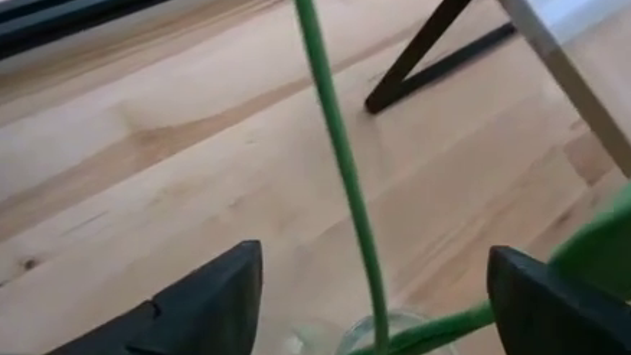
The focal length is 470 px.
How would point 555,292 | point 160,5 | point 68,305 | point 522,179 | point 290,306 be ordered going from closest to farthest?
point 555,292 < point 68,305 < point 290,306 < point 160,5 < point 522,179

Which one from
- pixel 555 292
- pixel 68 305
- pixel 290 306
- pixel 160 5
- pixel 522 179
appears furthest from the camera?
pixel 522 179

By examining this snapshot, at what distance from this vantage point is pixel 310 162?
30.4 centimetres

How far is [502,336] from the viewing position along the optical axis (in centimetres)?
9.7

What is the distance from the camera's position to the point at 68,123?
27.1 cm

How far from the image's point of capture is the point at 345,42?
0.34m

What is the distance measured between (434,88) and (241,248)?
28.3cm

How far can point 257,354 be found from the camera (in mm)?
260

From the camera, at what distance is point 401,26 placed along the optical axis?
0.36 meters

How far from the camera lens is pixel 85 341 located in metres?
0.06

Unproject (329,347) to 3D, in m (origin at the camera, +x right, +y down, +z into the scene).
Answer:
(0.008, 0.099, 0.272)

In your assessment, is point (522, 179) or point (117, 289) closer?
point (117, 289)

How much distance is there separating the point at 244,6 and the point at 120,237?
6.85 inches

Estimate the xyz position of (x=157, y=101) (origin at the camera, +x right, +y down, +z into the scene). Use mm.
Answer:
(-95, -46, 289)

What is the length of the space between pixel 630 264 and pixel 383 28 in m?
0.30

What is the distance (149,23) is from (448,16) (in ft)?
0.61

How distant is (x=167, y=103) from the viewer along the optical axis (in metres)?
0.29

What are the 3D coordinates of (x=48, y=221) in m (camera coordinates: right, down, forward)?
(-0.141, 0.023, 0.253)

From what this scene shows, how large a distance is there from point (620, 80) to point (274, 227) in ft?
0.64

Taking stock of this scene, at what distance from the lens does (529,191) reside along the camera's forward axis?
0.35m

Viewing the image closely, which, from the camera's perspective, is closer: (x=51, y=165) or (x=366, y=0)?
(x=51, y=165)

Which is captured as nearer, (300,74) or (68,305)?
(68,305)

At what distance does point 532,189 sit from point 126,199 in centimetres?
28.3
